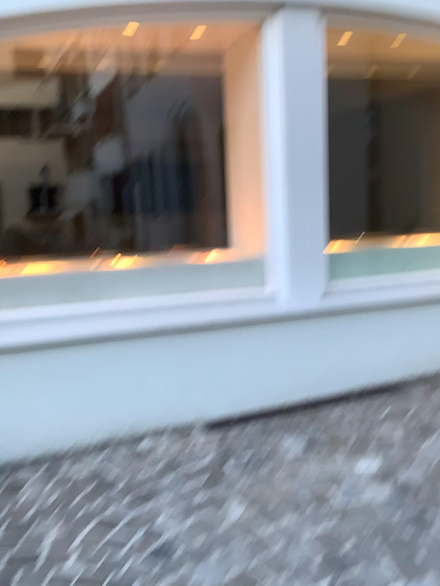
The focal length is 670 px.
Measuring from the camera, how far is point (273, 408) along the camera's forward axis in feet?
10.4

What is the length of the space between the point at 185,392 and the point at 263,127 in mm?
1313

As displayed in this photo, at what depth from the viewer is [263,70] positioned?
10.3 ft

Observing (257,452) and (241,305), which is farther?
(241,305)

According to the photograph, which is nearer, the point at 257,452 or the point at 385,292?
the point at 257,452

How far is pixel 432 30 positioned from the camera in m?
3.30

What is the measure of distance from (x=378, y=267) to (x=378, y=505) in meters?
1.42

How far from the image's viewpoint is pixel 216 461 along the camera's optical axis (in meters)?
2.67

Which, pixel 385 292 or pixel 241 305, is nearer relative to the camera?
pixel 241 305

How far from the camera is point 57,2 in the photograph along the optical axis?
8.73 feet

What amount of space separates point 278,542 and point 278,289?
138 centimetres

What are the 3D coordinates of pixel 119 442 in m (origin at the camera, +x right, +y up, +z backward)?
(-0.43, -0.64, -2.87)

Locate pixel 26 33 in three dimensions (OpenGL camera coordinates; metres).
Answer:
(-0.76, 1.02, -2.67)

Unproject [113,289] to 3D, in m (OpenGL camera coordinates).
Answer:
(-0.47, 0.01, -2.95)

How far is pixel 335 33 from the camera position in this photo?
3192mm

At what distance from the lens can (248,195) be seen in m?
3.38

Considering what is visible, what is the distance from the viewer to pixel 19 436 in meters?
2.77

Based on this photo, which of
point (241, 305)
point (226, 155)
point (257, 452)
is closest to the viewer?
point (257, 452)

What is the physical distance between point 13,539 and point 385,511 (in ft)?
4.09

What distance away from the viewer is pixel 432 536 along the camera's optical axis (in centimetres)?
200

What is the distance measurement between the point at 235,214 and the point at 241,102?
551 mm

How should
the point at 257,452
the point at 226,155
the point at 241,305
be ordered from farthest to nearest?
the point at 226,155, the point at 241,305, the point at 257,452

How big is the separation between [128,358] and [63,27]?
1.39 m
